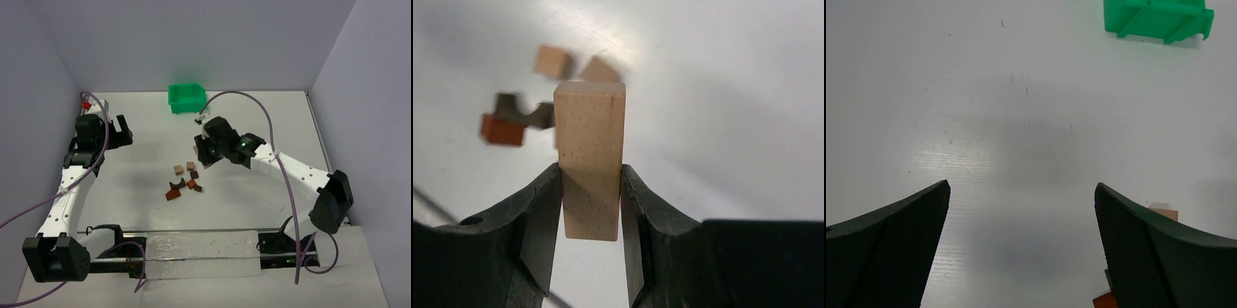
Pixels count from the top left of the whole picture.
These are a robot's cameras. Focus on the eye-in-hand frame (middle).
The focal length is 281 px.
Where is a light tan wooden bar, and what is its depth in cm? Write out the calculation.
Pixel: (590, 119)
Edge pixels: (558, 160), (621, 160)
Apparent size = 621 - 558 = 63 px
True size ≈ 3.0 cm
Distance from the camera = focal length × true size / apparent size = 281 × 3.0 / 63 = 13.4 cm
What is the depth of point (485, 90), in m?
0.33
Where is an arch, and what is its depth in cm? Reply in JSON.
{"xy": [507, 106], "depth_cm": 30.6}
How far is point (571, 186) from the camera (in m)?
0.14
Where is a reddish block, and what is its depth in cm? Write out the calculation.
Pixel: (501, 129)
Edge pixels: (481, 127), (523, 135)
Apparent size = √((523 - 481)² + (135 - 127)²) = 43 px
True size ≈ 4.8 cm
Distance from the camera = focal length × true size / apparent size = 281 × 4.8 / 43 = 31.4 cm
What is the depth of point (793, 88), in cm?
27.6
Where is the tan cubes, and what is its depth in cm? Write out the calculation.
Pixel: (554, 60)
Edge pixels: (552, 78), (558, 47)
Apparent size = √((558 - 552)² + (78 - 47)²) = 32 px
True size ≈ 3.2 cm
Distance from the camera = focal length × true size / apparent size = 281 × 3.2 / 32 = 28.1 cm
